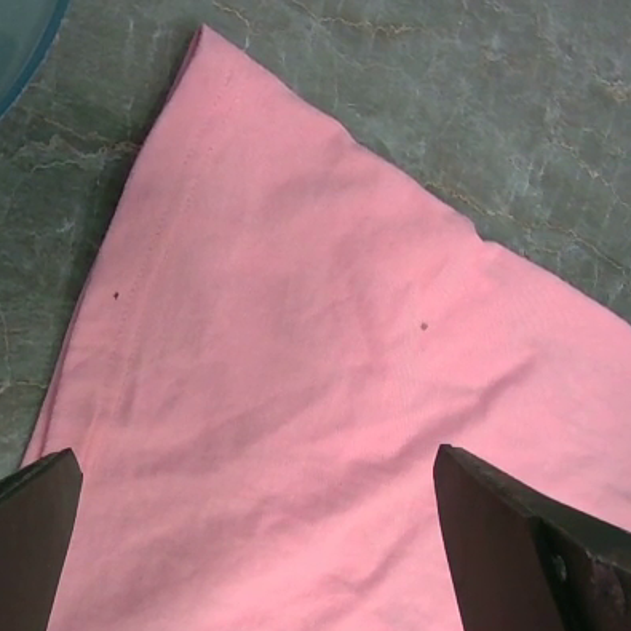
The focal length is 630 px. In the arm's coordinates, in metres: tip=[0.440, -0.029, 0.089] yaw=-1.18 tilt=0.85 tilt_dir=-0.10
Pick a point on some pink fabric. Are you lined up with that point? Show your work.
Pink fabric: at (296, 323)
Spot straight below the gripper: (152, 411)
Gap right in the picture ≈ 0.055 m
Gap up in the picture ≈ 0.029 m
Picture right, in the arm's axes = (cos(yaw), sin(yaw)) = (cos(-1.18), sin(-1.18)) = (0.381, -0.925)
Picture up, in the arm's axes = (-sin(yaw), cos(yaw)) = (0.925, 0.381)
Move = gap right * picture right + gap up * picture up = 0.055 * (0.381, -0.925) + 0.029 * (0.925, 0.381) = (0.048, -0.040) m
Target = tip + move = (0.440, -0.029) + (0.048, -0.040) = (0.488, -0.069) m
Distance to move = sqrt(0.048^2 + (-0.040)^2) = 0.062 m
Lined up (within 0.02 m)? 0.062 >= 0.02, so no
